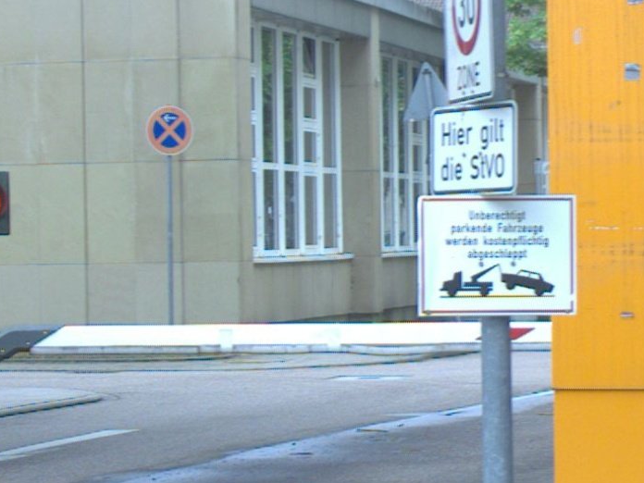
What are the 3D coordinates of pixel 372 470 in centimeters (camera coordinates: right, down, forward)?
(30, 136, 1900)

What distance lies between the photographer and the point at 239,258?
39.0 m

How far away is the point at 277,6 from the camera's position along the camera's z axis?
129 ft

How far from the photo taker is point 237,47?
3896cm

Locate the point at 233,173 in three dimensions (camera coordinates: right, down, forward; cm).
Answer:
(-109, -83, 3899)

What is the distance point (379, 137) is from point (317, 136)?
2.55 meters

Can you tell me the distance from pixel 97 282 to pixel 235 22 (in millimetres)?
3639

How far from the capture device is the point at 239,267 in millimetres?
38984

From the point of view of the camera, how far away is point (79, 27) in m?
39.4

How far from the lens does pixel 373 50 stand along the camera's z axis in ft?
153

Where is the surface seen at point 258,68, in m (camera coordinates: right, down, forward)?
(-0.77, -2.12, 38.94)

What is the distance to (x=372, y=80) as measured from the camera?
4650 cm

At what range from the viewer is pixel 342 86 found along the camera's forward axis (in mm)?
45141

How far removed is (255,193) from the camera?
38.9 metres
